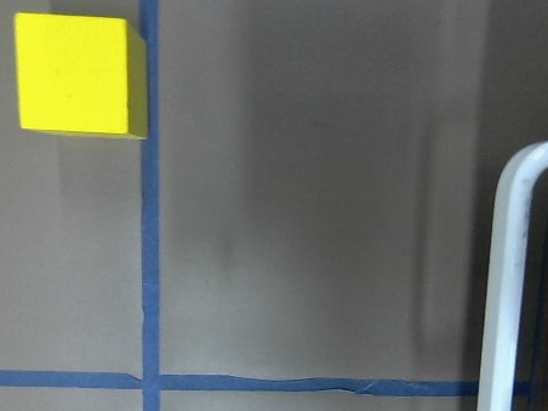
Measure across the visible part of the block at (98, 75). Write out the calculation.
True size ~ 6.1 cm
Edges: (17, 72), (145, 78)
Apparent size = sqrt((145 - 17)**2 + (78 - 72)**2) = 128 px
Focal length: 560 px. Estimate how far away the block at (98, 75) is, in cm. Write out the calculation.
Distance from the camera = focal length * true size / apparent size = 560 * 6.1 / 128 = 26.7 cm
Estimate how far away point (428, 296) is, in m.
0.342
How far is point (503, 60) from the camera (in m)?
0.320
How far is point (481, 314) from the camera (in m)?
0.347
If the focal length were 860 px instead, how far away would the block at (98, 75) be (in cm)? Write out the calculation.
Distance from the camera = focal length * true size / apparent size = 860 * 6.1 / 128 = 41.0 cm
